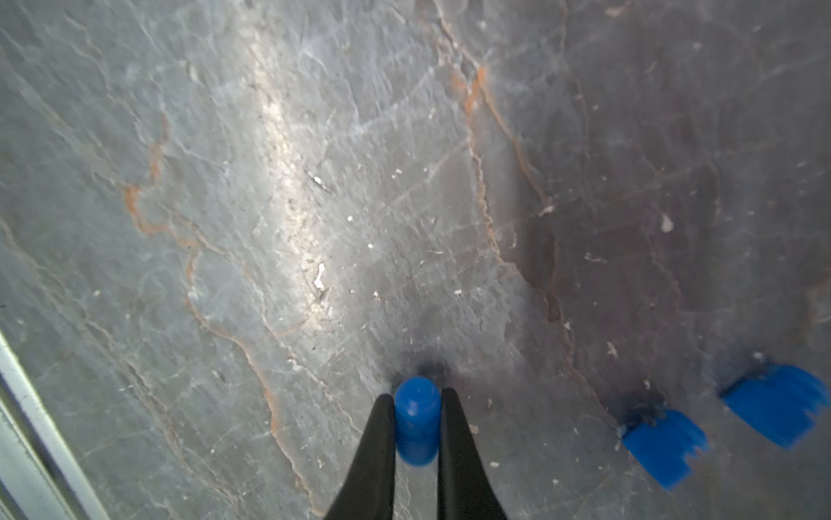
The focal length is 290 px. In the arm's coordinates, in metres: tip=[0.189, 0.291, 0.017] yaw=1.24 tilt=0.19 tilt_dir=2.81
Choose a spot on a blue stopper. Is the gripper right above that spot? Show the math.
Blue stopper: pixel (417, 422)
Going straight down, the gripper lands at: (410, 418)
Error right in the picture ≈ 0.002 m
Error up in the picture ≈ 0.008 m
Picture right, in the arm's axes = (cos(yaw), sin(yaw)) = (cos(1.24), sin(1.24)) = (0.325, 0.946)
Picture up, in the arm's axes = (-sin(yaw), cos(yaw)) = (-0.946, 0.325)
Move = error right * picture right + error up * picture up = 0.002 * (0.325, 0.946) + 0.008 * (-0.946, 0.325) = (-0.007, 0.004) m
Goal = tip + move = (0.189, 0.291) + (-0.007, 0.004) = (0.182, 0.295) m
Length of the move = sqrt((-0.007)^2 + 0.004^2) = 0.008 m
Lined up (within 0.02 m)? 0.008 < 0.02, so yes
